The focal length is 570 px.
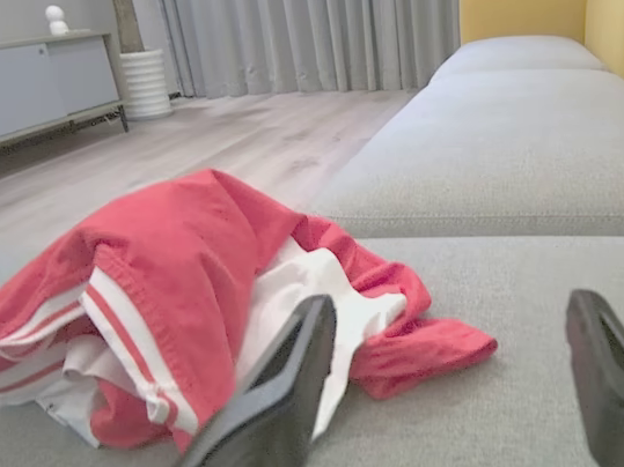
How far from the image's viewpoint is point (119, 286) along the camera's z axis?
25.3 cm

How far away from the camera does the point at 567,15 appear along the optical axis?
8.214 ft

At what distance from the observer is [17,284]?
0.315 m

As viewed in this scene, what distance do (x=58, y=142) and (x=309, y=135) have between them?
1.294 m

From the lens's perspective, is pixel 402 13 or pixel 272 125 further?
pixel 402 13

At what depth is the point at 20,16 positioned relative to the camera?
3.092 m

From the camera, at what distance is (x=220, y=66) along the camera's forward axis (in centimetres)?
411.5

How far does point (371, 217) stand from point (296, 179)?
4.650 ft

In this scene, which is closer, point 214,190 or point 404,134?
point 214,190

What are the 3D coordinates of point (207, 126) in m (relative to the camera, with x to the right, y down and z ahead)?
(-0.515, -0.546, 3.162)

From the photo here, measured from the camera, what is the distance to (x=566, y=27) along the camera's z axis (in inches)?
99.26

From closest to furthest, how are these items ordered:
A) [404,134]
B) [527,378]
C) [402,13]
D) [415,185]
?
[527,378] → [415,185] → [404,134] → [402,13]

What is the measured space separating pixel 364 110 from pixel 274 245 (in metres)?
2.932

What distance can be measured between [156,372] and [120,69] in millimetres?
3318

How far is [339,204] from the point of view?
0.720 m

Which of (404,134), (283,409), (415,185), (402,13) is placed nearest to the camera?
(283,409)

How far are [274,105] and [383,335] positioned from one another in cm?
342.7

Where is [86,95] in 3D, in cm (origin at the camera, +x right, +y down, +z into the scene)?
(-102.9, -64.2, 299.5)

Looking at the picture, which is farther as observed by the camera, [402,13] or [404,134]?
[402,13]

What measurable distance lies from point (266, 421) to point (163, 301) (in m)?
0.182

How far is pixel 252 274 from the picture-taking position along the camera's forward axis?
1.050 feet

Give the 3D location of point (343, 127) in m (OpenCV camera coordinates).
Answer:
(0.155, -0.511, 2.827)

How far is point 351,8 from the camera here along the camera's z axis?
3708 mm
